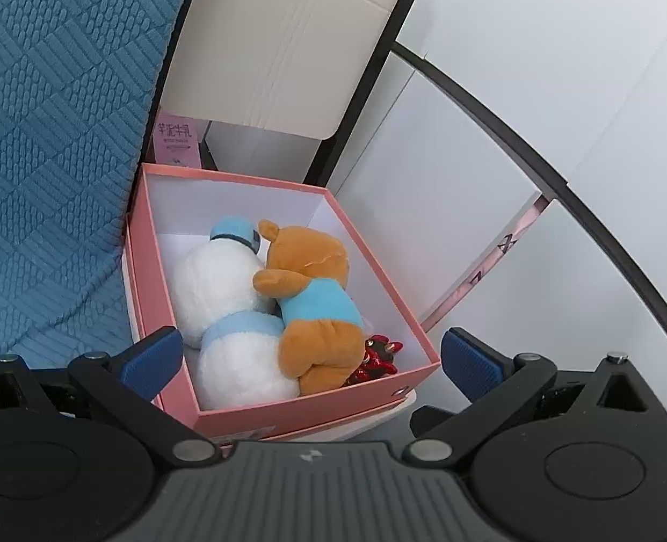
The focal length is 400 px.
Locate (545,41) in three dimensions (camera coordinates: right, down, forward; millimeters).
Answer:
(331, -344, 481)

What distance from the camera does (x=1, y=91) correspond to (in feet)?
0.961

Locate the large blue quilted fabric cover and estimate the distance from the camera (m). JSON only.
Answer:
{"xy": [19, 125], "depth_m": 0.331}

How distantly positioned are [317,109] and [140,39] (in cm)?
32.8

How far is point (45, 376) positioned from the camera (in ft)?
0.258

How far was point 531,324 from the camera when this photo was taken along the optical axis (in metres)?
0.513

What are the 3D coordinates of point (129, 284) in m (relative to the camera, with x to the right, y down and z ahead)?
(-0.253, 0.019, 0.456)

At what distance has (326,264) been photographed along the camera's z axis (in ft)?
1.463

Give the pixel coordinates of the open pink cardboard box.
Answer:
[314, 402]

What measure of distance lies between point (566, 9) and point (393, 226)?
1.606 feet

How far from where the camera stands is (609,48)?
40.4 centimetres

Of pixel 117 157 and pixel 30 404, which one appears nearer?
pixel 30 404

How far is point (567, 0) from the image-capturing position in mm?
436

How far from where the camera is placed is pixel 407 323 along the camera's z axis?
50.7 centimetres

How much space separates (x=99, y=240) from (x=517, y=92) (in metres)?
0.642

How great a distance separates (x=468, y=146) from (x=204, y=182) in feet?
1.329

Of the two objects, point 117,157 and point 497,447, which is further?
point 117,157

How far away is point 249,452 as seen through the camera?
0.206 ft
